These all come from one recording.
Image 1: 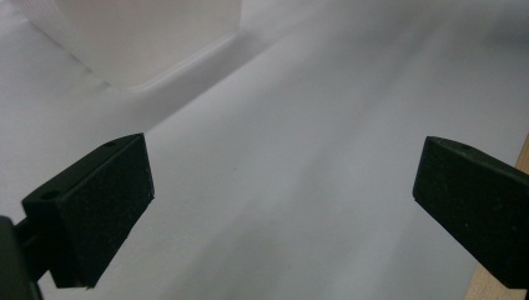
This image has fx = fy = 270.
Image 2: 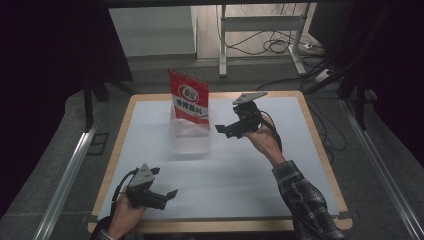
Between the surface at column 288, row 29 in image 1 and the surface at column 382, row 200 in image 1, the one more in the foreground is the surface at column 382, row 200 in image 1.
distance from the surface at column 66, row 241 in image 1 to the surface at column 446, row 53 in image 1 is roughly thirty centimetres
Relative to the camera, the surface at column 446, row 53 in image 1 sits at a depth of twenty-five centimetres.
